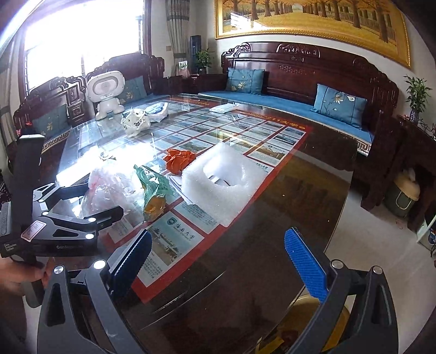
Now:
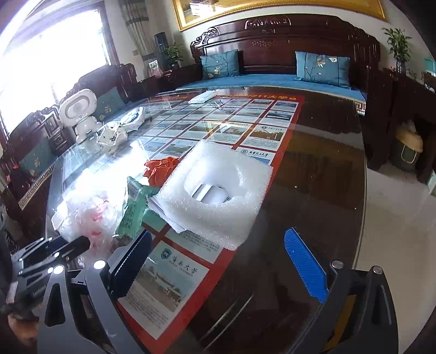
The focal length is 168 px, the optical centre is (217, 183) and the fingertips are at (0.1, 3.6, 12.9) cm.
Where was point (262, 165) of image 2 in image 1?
[262, 171]
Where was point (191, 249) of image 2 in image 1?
[193, 221]
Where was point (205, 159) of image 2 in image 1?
[221, 156]
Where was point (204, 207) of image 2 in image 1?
[215, 185]
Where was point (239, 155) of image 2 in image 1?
[246, 159]
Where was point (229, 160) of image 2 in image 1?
[238, 161]
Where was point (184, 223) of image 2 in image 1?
[195, 196]
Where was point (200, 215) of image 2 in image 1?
[212, 189]
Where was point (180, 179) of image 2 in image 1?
[202, 164]
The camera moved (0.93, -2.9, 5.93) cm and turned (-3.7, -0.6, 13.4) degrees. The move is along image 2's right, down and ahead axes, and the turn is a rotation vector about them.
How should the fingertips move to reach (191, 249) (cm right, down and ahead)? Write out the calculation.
Same point in image 1: (193, 221)
Lens distortion: too large to triangulate
Depth by eye ≈ 17.5 cm
Right of the camera ≈ -2.8 cm
Down from the camera ≈ 7.4 cm
From the fingertips = (right, down, depth) − fingertips = (-2.8, 7.4, 17.5) − (0.1, 3.6, 12.9) = (-2.9, 3.8, 4.6) cm
If I closed now, would that point be between the fingertips? no
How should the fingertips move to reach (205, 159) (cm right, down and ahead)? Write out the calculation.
Same point in image 1: (221, 156)
Lens distortion: small
Corrected for the turn = (221, 156) rotated by (3.7, 0.6, -13.4) degrees = (215, 144)
Shift in y = 144 − 159 = -15 px
Pixels from centre = 144 − 183 = -39 px
Depth = (focal length × move down − pixels from centre × move ahead) ÷ shift = (168 × (-2.9) − (-39) × 5.93) ÷ (-15) = (-487.2 − (-231.27)) ÷ (-15) = -255.93 ÷ (-15) = 17.1 cm
Right of the camera = (x − centre x) × depth ÷ focal length = (205 − 217) × 17.1 ÷ 168 = -1.2 cm
Down from the camera = (y − centre y) × depth ÷ focal length = (159 − 183) × 17.1 ÷ 168 = -2.4 cm
From the fingertips = (right, down, depth) − fingertips = (-1.2, -2.4, 17.1) − (0.1, 3.6, 12.9) = (-1.3, -6.0, 4.2) cm
If I closed now, would that point be between the fingertips? no
